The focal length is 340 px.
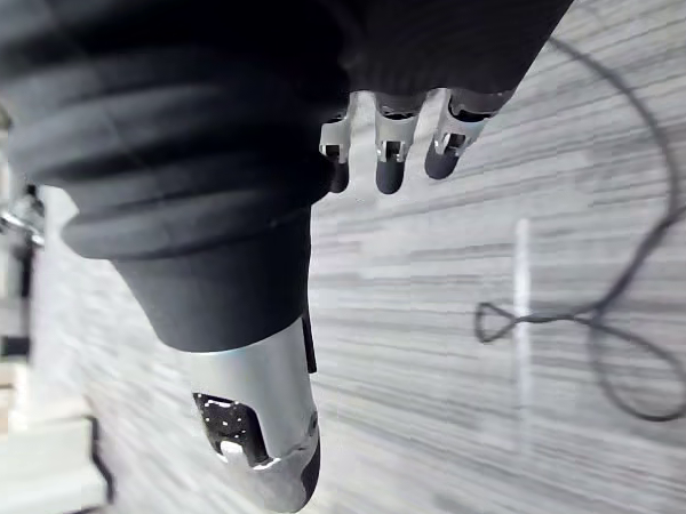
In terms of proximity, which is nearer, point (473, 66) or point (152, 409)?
point (473, 66)

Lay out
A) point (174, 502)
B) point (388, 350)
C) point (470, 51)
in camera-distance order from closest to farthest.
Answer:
point (470, 51) → point (388, 350) → point (174, 502)

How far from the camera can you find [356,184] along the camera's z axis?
27.44 inches

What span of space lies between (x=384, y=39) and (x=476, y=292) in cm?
48.6

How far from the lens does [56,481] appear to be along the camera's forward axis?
5.053 ft

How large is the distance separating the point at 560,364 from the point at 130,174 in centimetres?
50.8

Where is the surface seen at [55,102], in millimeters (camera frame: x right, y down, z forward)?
(-39, -21, 45)

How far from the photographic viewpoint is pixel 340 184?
18.9cm

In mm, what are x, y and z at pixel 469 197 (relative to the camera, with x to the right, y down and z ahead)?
(190, -91, 531)

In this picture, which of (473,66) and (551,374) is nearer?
(473,66)

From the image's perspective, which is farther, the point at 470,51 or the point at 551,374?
the point at 551,374

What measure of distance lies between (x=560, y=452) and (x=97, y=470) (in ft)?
6.402

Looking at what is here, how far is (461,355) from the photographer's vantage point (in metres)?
0.516

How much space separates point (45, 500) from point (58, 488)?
6.7 cm

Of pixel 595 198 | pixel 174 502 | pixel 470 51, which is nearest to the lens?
pixel 470 51

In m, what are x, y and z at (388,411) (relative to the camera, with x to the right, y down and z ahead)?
(0.078, 0.268, 0.593)

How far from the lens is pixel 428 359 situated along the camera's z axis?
1.811 ft

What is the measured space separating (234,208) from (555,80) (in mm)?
553

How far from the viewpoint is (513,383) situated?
1.529ft

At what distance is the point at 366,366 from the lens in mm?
636

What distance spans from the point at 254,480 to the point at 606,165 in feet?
1.659

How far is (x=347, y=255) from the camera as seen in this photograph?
693 mm

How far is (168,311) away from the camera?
0.060 meters
